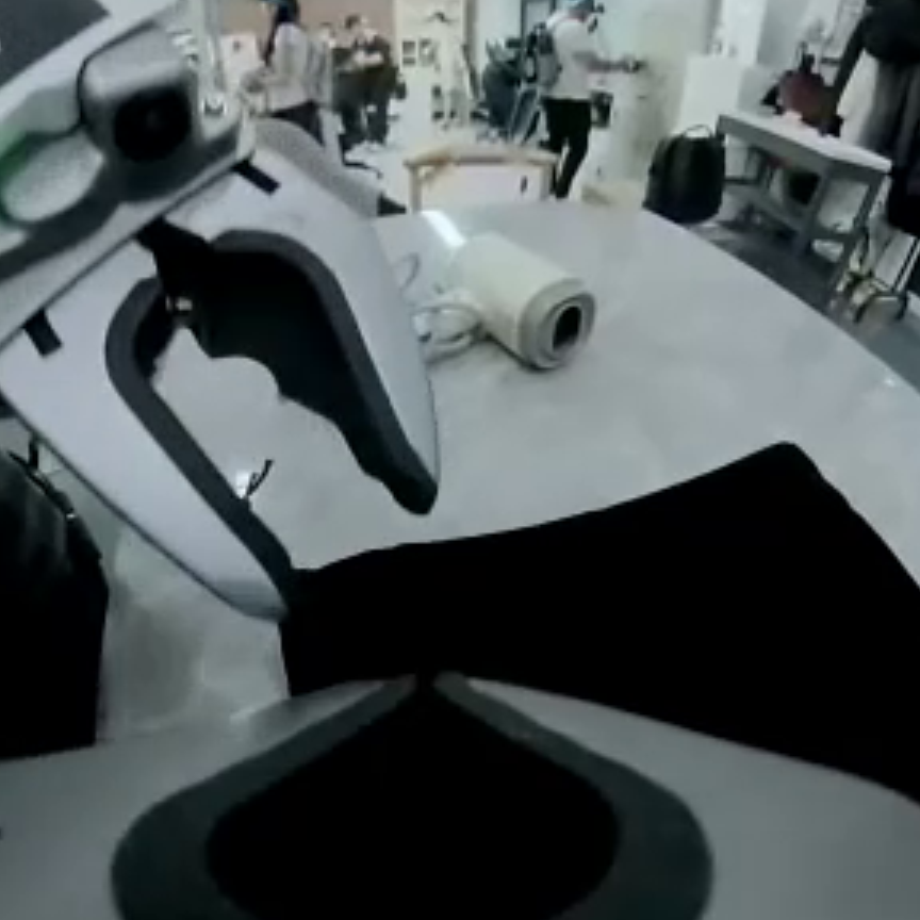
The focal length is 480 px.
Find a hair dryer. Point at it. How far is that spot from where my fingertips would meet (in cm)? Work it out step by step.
Where the fingertips would meet: at (402, 669), depth ≈ 10.7 cm
Hair dryer: at (519, 314), depth ≈ 33.8 cm
Ahead = object depth − fingertip depth = 33.8 − 10.7 = 23.1 cm
Right of the fingertips ≈ 7.0 cm
Down from the fingertips ≈ -14.6 cm
Total distance = √(ahead² + right² + down²) = √(23.1² + 7.0² + (-14.6)²) = 28.2 cm
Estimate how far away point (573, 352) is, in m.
0.373
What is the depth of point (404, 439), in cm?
12.9
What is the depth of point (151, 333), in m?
0.117
